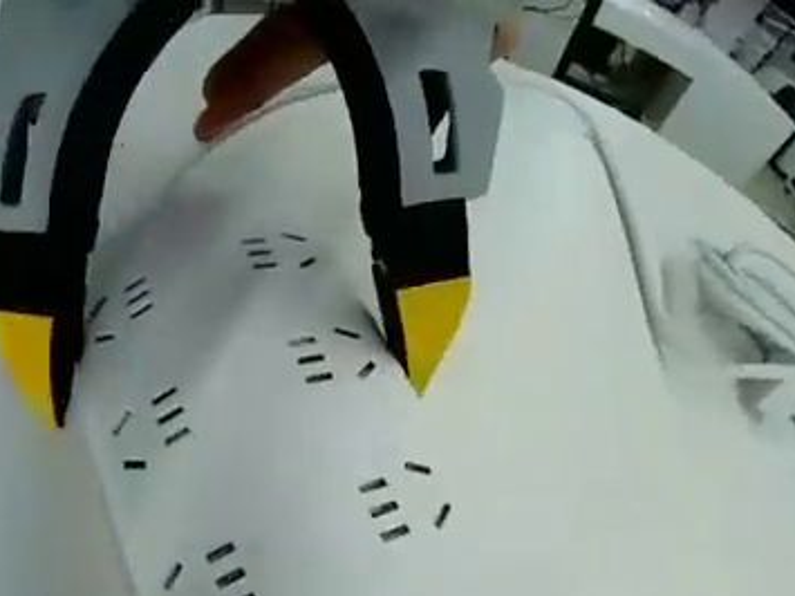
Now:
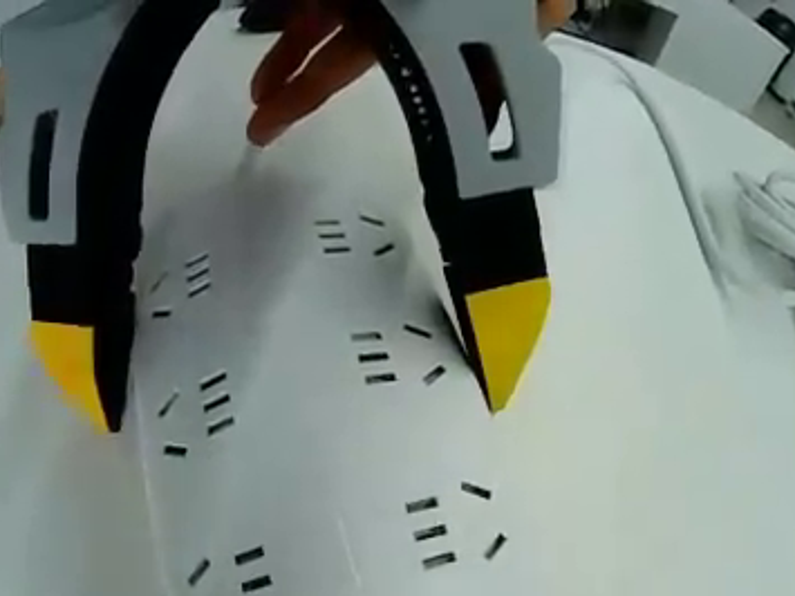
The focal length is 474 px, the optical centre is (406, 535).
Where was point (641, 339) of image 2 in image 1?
[566, 398]
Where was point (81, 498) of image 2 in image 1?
[25, 491]
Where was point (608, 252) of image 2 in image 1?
[549, 310]
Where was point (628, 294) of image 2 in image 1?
[561, 353]
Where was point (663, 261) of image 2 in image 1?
[606, 323]
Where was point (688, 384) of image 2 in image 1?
[608, 445]
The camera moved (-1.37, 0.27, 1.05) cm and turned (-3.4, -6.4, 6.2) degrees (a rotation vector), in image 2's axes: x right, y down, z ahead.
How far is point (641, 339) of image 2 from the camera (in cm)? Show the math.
Match in image 1: (566, 398)
Lens distortion: too large to triangulate
Estimated depth ~ 15.3 cm
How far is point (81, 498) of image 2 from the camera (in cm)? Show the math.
Match in image 1: (25, 491)
Lens distortion: too large to triangulate
Estimated depth ~ 13.1 cm
